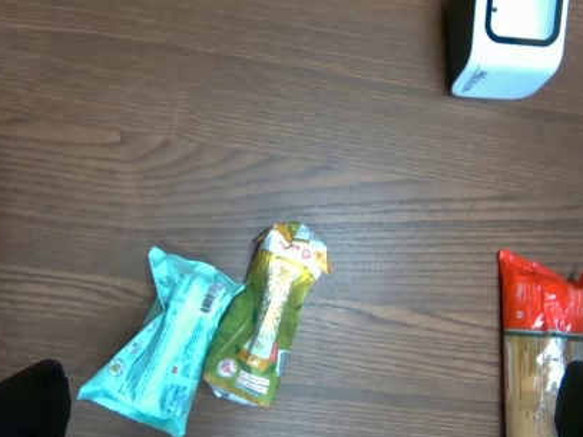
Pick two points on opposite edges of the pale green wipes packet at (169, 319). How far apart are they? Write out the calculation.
Physical span ≈ 12.1 cm
Edge pixels: (130, 417), (193, 261)
Span in pixels = √((193 - 130)² + (417 - 261)²) = 168 px
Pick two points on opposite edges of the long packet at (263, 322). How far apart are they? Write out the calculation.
Physical span ≈ 14.4 cm
Edge pixels: (229, 399), (306, 228)
Span in pixels = √((306 - 229)² + (399 - 228)²) = 188 px
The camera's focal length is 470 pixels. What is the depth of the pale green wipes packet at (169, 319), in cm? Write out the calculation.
Distance from the camera = focal length × physical span / span in pixels = 470 × 12.1 / 168 = 33.9 cm
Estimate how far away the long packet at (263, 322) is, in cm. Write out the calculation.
Distance from the camera = focal length × physical span / span in pixels = 470 × 14.4 / 188 = 36.0 cm
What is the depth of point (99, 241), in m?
0.38
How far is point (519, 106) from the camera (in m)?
0.47
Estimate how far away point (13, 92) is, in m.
0.39
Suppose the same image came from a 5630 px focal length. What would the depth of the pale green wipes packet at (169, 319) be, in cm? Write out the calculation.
Distance from the camera = focal length × physical span / span in pixels = 5630 × 12.1 / 168 = 405.5 cm
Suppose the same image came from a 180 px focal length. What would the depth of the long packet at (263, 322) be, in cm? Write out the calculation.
Distance from the camera = focal length × physical span / span in pixels = 180 × 14.4 / 188 = 13.8 cm
